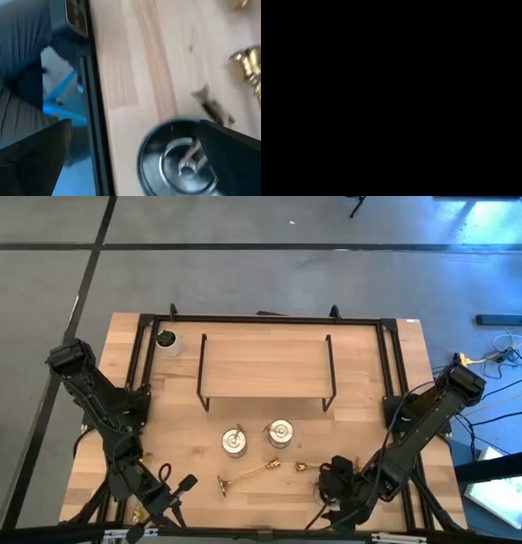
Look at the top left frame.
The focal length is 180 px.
hand-frame displacement to the brass stick located at column 257, row 87 (cm)	right by 12.1; up by 0.5; forward by 6.5
